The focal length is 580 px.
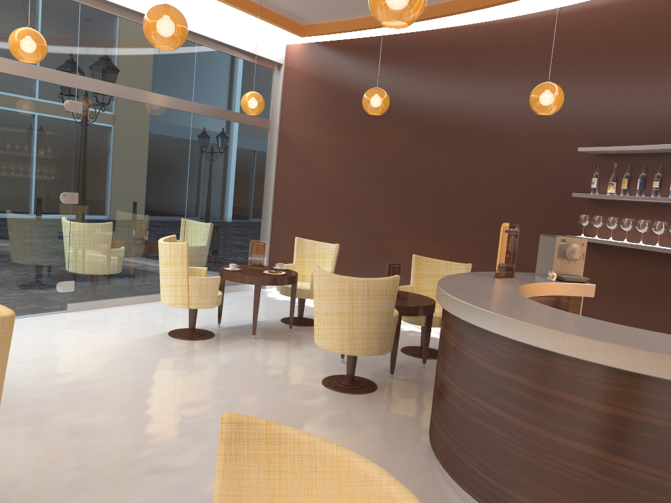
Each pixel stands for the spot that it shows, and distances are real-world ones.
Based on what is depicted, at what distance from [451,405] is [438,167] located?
4.54 meters

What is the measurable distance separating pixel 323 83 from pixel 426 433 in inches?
230

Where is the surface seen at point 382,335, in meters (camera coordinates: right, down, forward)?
(0.38, 0.67, 4.66)

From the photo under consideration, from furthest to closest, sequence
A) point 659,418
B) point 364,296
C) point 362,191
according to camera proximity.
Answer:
point 362,191 → point 364,296 → point 659,418

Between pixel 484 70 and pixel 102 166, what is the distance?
15.2 ft

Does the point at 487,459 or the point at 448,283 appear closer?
the point at 487,459

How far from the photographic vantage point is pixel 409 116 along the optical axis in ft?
25.1

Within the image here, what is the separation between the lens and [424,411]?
4514mm

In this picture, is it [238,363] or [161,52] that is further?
[161,52]

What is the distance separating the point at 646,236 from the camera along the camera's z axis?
531 cm

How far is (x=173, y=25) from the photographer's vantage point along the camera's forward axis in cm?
384

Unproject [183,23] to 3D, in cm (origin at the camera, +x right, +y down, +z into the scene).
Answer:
(-102, -153, 390)

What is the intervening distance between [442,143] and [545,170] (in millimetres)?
1468

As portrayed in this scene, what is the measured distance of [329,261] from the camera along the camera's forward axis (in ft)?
23.8

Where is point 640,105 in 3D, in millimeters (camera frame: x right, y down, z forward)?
(2843, -1359, 5416)

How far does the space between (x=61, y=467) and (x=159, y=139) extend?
4.94 m

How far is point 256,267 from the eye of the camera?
6.56 meters

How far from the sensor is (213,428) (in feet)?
12.7

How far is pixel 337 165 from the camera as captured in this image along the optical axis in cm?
841

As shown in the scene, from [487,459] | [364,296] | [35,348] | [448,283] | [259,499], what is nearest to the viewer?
[259,499]

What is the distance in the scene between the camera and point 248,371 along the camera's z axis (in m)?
5.11

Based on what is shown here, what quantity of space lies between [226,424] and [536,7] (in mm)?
6423

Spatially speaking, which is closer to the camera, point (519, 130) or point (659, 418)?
point (659, 418)
